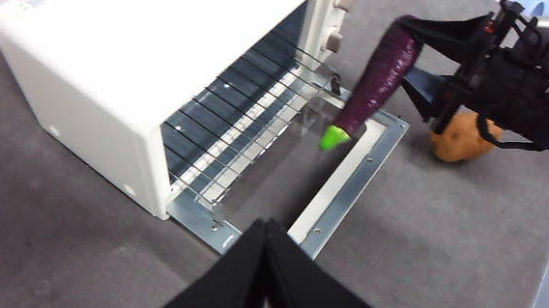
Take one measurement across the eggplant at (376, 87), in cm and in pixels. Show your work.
Real size ≈ 3.6 cm
Opposite edges: (361, 78), (390, 96)
Apparent size = √((390 − 361)² + (96 − 78)²) = 34 px
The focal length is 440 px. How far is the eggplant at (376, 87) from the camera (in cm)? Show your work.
Depth = focal length × real size ÷ apparent size = 440 × 3.6 ÷ 34 = 46.6 cm
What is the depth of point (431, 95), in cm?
44.7
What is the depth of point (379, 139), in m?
0.560
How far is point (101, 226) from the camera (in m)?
0.510
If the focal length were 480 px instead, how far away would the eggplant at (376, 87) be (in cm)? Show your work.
Depth = focal length × real size ÷ apparent size = 480 × 3.6 ÷ 34 = 50.8 cm
